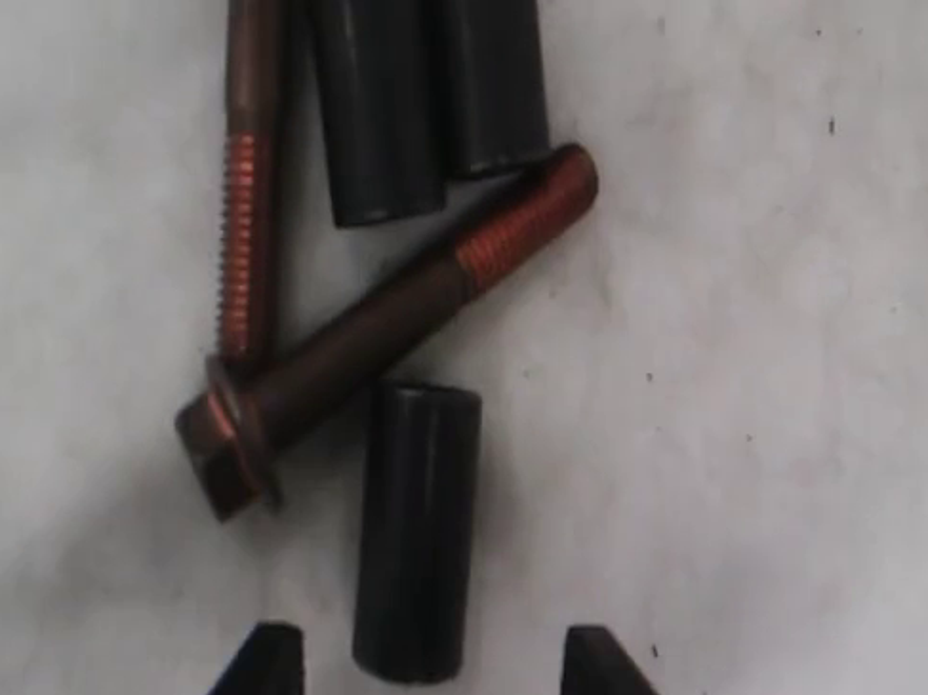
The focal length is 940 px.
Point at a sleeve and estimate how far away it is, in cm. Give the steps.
Pixel: (418, 524)
Endpoints: (405, 684), (427, 384)
Span in pixels = √((427 − 405)² + (684 − 384)²) = 301 px
True span ≈ 4.1 cm
Distance from the camera = focal length × true span ÷ span in pixels = 940 × 4.1 ÷ 301 = 12.8 cm
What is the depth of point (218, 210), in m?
0.12
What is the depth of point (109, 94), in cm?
12.0
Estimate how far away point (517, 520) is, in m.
0.14
